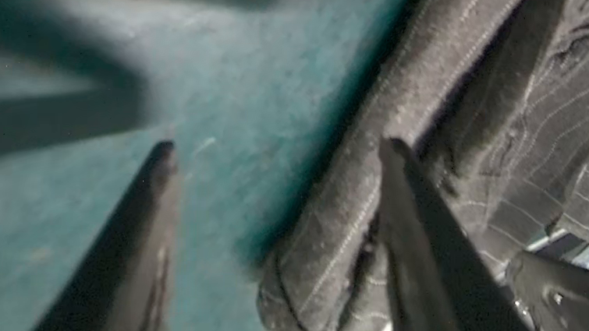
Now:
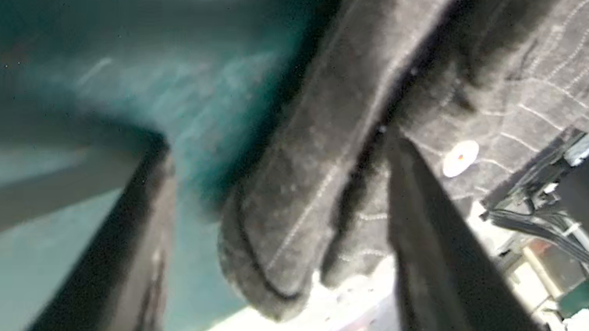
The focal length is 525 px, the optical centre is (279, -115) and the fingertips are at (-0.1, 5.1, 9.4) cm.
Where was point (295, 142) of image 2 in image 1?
[325, 209]
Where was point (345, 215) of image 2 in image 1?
[358, 277]
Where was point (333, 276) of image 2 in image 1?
out of view
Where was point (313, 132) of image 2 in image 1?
[338, 201]
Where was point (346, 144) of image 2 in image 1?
[362, 212]
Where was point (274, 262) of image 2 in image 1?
[306, 305]
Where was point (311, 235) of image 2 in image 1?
[334, 284]
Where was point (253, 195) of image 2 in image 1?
[290, 252]
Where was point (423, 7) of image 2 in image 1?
[417, 114]
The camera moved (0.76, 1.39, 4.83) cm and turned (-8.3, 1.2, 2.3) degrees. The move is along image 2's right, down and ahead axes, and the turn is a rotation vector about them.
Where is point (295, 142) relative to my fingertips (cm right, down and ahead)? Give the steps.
Match in image 1: (325, 209)
Lens distortion: small, but non-square pixels can throw off triangulation
Depth by eye ~ 9.5 cm
Right of the camera ~ 0.3 cm
Down from the camera ~ 4.4 cm
Offset = (right, down, depth) - fingertips = (0.3, 4.4, 9.5) - (-0.1, 5.1, 9.4) = (0.4, -0.7, 0.1) cm
Would closing now pinch that exact spot? yes
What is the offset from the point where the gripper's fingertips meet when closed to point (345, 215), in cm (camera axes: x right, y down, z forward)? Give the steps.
Match in image 1: (358, 277)
Lens distortion: small, but non-square pixels can throw off triangulation
Depth by eye ~ 11.0 cm
Right of the camera ~ 1.4 cm
Down from the camera ~ 6.5 cm
Offset = (right, down, depth) - fingertips = (1.4, 6.5, 11.0) - (-0.1, 5.1, 9.4) = (1.5, 1.4, 1.6) cm
Would closing now pinch that exact spot? no
